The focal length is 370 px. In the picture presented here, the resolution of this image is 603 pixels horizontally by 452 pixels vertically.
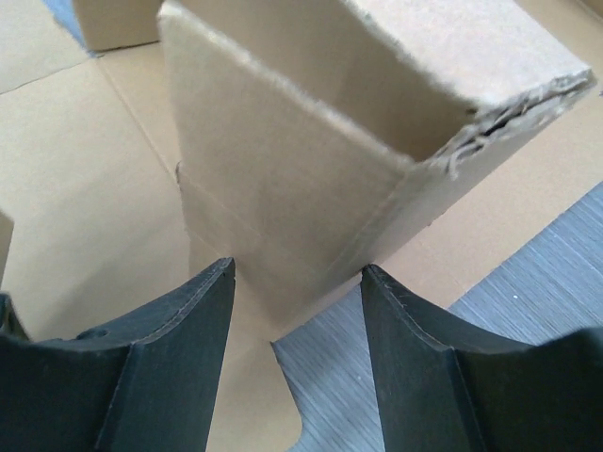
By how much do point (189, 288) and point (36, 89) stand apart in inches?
10.50

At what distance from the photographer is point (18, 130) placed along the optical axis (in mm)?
263

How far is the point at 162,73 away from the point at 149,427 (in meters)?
0.288

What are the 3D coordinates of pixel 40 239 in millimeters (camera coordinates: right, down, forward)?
(-169, 9, 234)

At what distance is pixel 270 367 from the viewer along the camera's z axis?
22.2cm

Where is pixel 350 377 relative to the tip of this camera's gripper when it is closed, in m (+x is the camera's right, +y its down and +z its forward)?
(0.032, 0.075, 0.077)

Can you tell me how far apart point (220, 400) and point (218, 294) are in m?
0.120

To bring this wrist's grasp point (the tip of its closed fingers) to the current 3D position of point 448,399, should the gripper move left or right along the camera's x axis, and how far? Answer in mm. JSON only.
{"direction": "right", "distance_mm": 27}

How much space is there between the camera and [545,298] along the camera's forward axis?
0.260 m

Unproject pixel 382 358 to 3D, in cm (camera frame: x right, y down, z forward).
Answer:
(2.3, 3.9, 10.8)

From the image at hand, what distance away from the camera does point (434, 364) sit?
0.067 m

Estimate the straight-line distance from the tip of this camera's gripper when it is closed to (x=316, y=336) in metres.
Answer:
0.099

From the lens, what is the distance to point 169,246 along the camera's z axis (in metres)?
0.243

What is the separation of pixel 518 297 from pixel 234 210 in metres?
0.224

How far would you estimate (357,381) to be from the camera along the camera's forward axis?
226 mm

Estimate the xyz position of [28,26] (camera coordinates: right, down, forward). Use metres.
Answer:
(-0.224, -0.162, 0.298)

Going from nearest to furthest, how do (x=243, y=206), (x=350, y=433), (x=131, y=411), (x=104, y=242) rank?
(x=131, y=411) < (x=243, y=206) < (x=350, y=433) < (x=104, y=242)

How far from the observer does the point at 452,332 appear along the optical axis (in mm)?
78

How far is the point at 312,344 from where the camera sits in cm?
23.1

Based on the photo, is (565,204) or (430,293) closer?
(430,293)

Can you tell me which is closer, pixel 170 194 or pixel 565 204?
pixel 170 194

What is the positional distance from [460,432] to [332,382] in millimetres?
172

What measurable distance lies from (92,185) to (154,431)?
223mm

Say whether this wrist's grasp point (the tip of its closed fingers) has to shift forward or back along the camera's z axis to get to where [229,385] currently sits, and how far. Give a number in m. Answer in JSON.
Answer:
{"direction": "forward", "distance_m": 0.066}

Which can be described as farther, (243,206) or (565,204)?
(565,204)

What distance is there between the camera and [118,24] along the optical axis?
28.0cm

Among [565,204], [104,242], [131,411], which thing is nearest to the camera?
[131,411]
